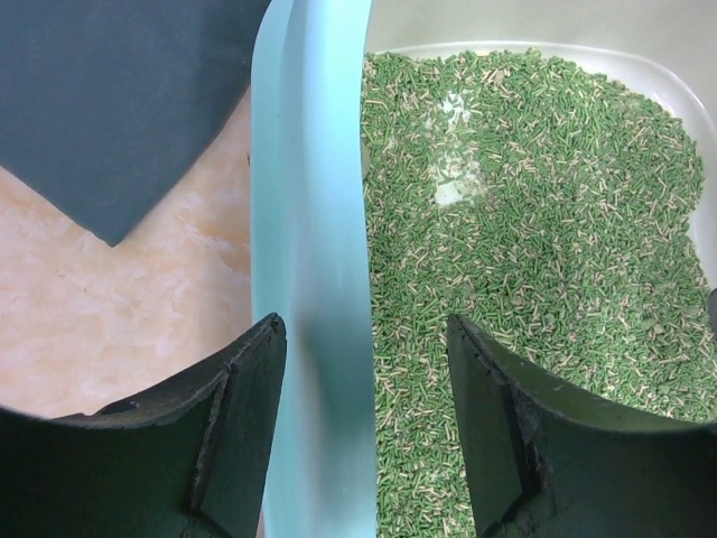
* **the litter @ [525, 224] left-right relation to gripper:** right
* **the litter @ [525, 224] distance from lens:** 11.3 inches
